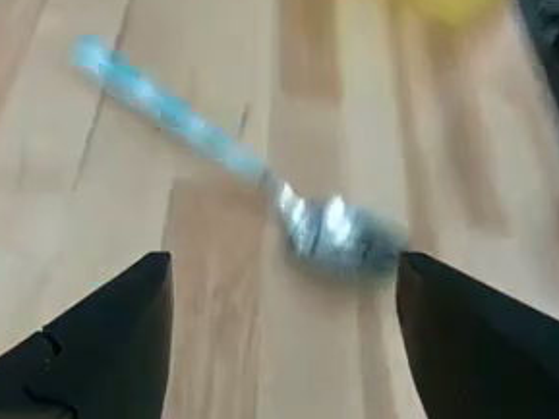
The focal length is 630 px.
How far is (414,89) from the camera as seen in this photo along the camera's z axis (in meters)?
0.385

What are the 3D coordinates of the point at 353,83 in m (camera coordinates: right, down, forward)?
(0.043, -0.075, 0.374)

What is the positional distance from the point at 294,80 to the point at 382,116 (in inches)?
2.13

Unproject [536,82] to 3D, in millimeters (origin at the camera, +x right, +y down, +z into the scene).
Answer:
(170, -85, 424)

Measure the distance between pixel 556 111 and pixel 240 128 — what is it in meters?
0.214

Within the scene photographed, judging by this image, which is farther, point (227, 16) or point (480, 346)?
point (227, 16)

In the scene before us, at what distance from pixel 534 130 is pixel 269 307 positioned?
0.720 ft

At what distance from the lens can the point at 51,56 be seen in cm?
32.2

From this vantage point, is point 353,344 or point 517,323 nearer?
point 517,323

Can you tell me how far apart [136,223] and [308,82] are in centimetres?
14.3

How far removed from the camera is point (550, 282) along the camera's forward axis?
32.4 centimetres

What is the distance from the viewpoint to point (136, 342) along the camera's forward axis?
0.256 ft

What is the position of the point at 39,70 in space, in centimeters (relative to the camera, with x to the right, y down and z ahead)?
(-12.5, -7.3, 31.4)

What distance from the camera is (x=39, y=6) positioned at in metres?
0.341

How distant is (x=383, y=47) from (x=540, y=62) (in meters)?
0.119

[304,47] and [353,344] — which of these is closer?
[353,344]

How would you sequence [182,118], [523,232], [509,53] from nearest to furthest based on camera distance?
[182,118], [523,232], [509,53]

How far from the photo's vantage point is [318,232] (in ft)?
0.942

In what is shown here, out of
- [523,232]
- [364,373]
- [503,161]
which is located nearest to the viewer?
[364,373]

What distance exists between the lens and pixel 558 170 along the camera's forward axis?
37.6 centimetres

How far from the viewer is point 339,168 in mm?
330

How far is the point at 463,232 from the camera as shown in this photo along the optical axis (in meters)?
0.328
